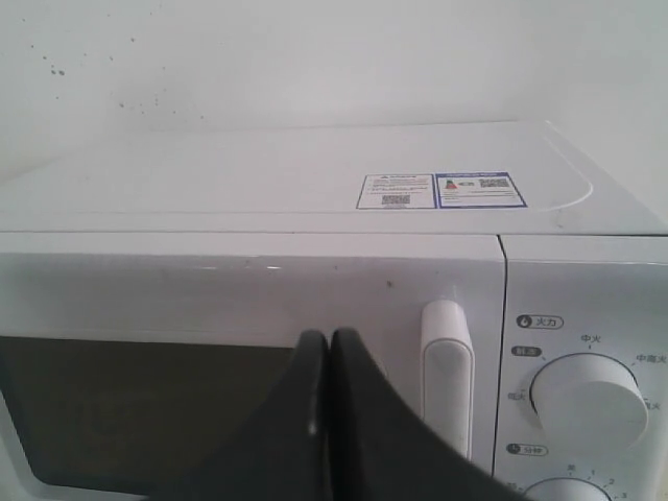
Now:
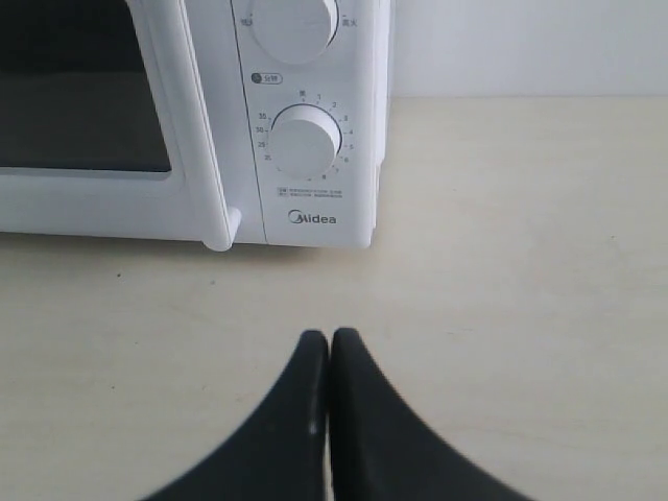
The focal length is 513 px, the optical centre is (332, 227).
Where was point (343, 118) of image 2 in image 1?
[621, 495]
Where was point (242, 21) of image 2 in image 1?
[509, 395]
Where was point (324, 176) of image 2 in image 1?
out of view
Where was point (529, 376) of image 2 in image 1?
out of view
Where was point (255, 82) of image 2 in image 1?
[510, 453]
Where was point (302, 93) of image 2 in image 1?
[570, 467]
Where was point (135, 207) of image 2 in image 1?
out of view
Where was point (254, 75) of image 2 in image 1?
[510, 446]
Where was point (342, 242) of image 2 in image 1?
out of view
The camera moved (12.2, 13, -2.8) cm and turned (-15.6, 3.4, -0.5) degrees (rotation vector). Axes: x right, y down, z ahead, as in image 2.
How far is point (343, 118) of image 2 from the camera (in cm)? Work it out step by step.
In image 1: (621, 495)
Lens distortion: small
Corrected for the turn = (621, 495) rotated by (15.6, -3.4, 0.5) degrees = (556, 333)
Shift in y = 333 − 118 = 215 px
Pixels from centre = 333 − 227 = 106 px
Depth = (focal length × move down − pixels from centre × move ahead) ÷ shift = (513 × 13 − 106 × (-2.8)) ÷ 215 = (6669 − (-296.8)) ÷ 215 = 6965.8 ÷ 215 = 32.4 cm
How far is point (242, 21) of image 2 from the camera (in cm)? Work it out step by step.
In image 1: (509, 395)
Lens distortion: small
Corrected for the turn = (509, 395) rotated by (15.6, -3.4, 0.5) degrees = (467, 249)
Shift in y = 249 − 21 = 228 px
Pixels from centre = 249 − 227 = 22 px
Depth = (focal length × move down − pixels from centre × move ahead) ÷ shift = (513 × 13 − 22 × (-2.8)) ÷ 228 = (6669 − (-61.6)) ÷ 228 = 6730.6 ÷ 228 = 29.5 cm
